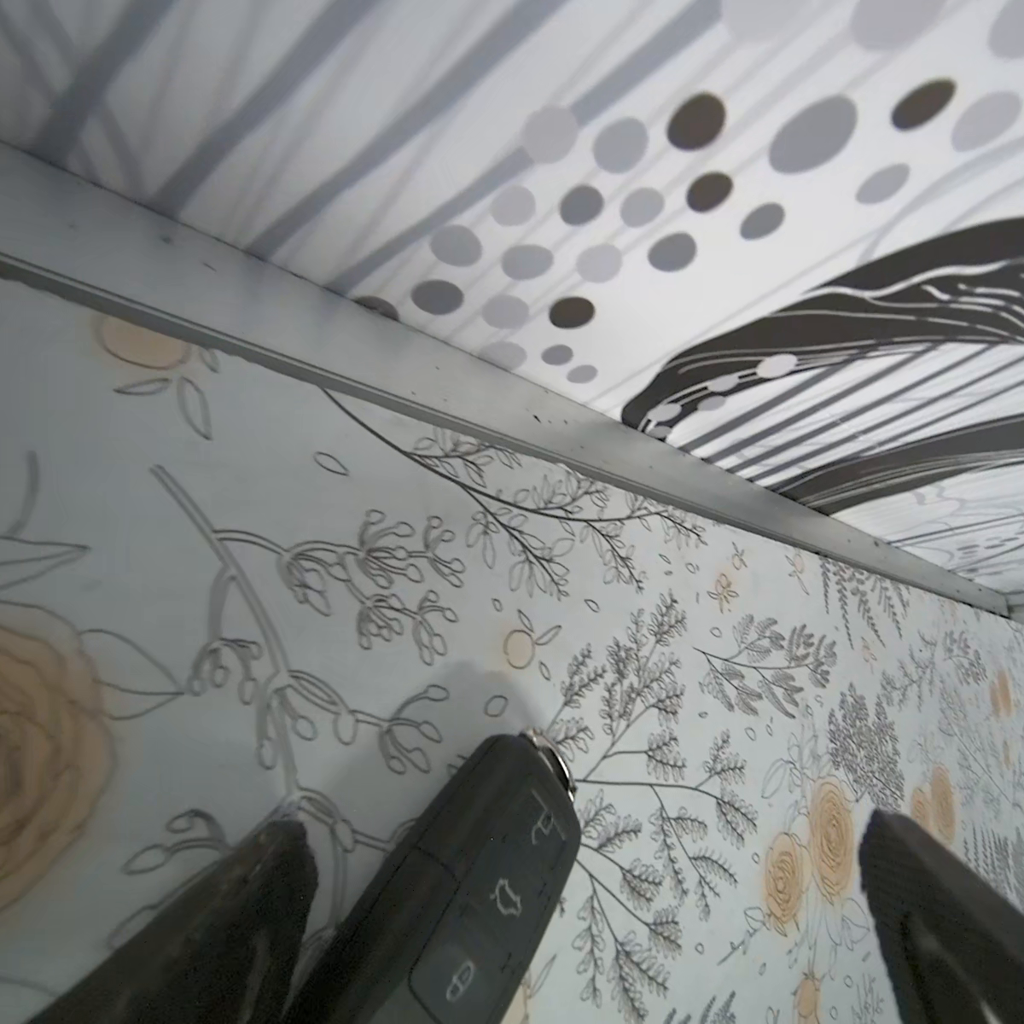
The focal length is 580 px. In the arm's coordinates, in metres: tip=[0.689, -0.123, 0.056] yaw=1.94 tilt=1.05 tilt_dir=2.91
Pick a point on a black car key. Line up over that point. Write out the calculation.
Black car key: at (483, 893)
Where the gripper would land: (446, 816)
Error right in the image: about -0.002 m
Error up in the image: about -0.011 m
Image right, in the arm's axes = (cos(yaw), sin(yaw)) = (cos(1.94), sin(1.94)) = (-0.361, 0.933)
Image up, in the arm's axes = (-sin(yaw), cos(yaw)) = (-0.933, -0.361)
Move = error right * image right + error up * image up = -0.002 * (-0.361, 0.933) + (-0.011) * (-0.933, -0.361) = (0.011, 0.002) m
Target = tip + move = (0.689, -0.123) + (0.011, 0.002) = (0.700, -0.121) m
Distance to move = sqrt(0.011^2 + 0.002^2) = 0.011 m
Lined up before the move (within 0.02 m)? 0.011 < 0.02, so yes
